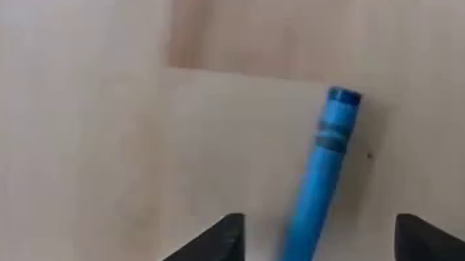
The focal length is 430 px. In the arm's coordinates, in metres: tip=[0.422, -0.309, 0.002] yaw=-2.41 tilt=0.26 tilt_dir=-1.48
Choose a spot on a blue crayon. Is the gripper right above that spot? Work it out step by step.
Blue crayon: at (337, 123)
Spot straight below the gripper: (324, 234)
Gap right in the picture ≈ 0.003 m
Gap up in the picture ≈ 0.028 m
Picture right, in the arm's axes = (cos(yaw), sin(yaw)) = (cos(-2.41), sin(-2.41)) = (-0.744, -0.668)
Picture up, in the arm's axes = (-sin(yaw), cos(yaw)) = (0.668, -0.744)
Move = gap right · picture right + gap up · picture up = 0.003 · (-0.744, -0.668) + 0.028 · (0.668, -0.744) = (0.016, -0.023) m
Target = tip + move = (0.422, -0.309) + (0.016, -0.023) = (0.438, -0.332) m
Length of the move = √(0.016² + (-0.023)²) = 0.028 m
Lined up (within 0.02 m)? 0.028 ≥ 0.02, so no
